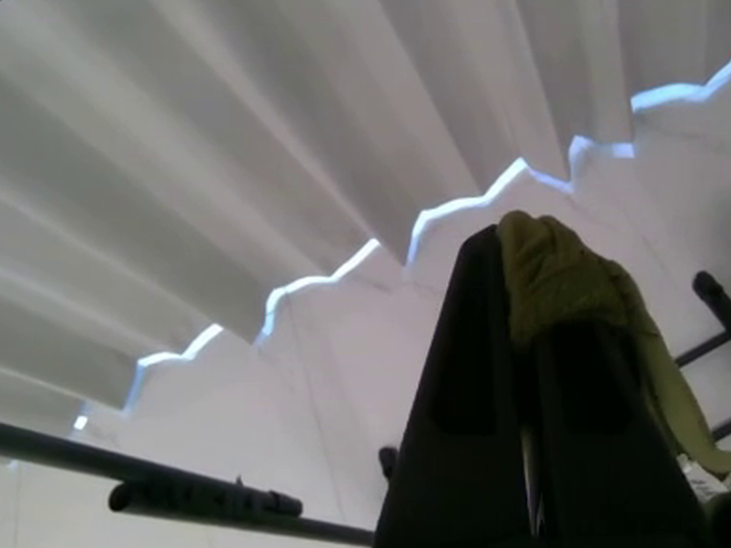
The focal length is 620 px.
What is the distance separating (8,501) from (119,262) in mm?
827

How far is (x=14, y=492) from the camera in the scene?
64.81 inches

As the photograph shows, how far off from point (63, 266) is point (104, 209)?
0.173 meters

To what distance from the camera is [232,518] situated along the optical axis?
2.237 feet

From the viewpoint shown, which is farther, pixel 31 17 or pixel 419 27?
pixel 419 27

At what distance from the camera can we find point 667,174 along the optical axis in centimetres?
125.5

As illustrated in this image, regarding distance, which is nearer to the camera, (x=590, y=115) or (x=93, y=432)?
(x=590, y=115)

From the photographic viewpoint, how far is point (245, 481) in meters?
1.376

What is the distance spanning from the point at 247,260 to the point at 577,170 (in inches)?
31.08

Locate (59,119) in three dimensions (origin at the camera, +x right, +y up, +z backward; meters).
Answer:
(-0.476, 0.246, -1.028)

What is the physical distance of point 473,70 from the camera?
1.141m

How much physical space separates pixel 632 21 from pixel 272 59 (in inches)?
27.15

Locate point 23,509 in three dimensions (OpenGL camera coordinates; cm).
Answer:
(-81.7, -57.2, -161.0)

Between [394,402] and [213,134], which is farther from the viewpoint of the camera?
[394,402]

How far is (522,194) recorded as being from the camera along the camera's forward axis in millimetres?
1393

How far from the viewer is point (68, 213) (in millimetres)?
1125

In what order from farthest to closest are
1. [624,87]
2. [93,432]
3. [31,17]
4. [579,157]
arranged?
[93,432] > [579,157] > [624,87] > [31,17]

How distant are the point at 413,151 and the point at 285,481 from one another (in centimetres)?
75.0

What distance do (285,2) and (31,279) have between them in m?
0.739

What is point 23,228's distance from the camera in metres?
1.138

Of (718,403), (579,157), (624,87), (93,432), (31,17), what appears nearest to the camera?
(31,17)

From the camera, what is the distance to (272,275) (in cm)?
150.4

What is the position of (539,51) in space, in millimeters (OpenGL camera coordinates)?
(327, 415, -1086)
